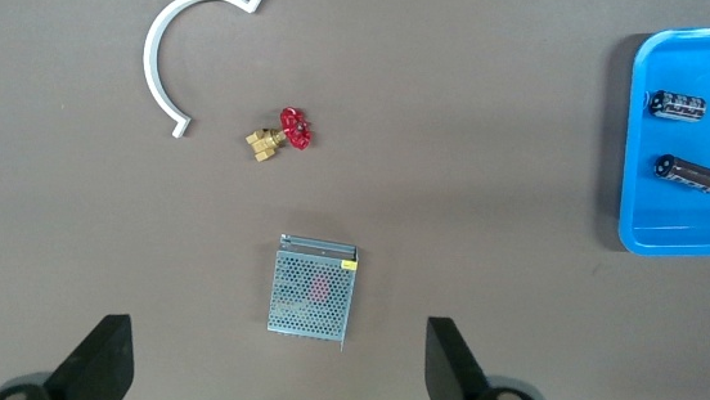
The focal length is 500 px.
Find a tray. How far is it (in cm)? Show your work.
Position in the image: (668, 218)
Opposite edges: (668, 30), (668, 255)
Size in pixels = 255 - 30 = 225 px
Actual size ~ 26.3 cm
Distance from the camera = focal length * actual size / size in pixels = 500 * 26.3 / 225 = 58.4 cm
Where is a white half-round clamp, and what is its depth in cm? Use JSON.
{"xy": [250, 5], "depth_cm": 56.5}
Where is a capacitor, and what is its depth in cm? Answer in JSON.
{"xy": [675, 170], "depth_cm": 57.2}
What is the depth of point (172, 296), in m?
0.67
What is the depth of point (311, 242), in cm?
63.9
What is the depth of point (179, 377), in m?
0.69
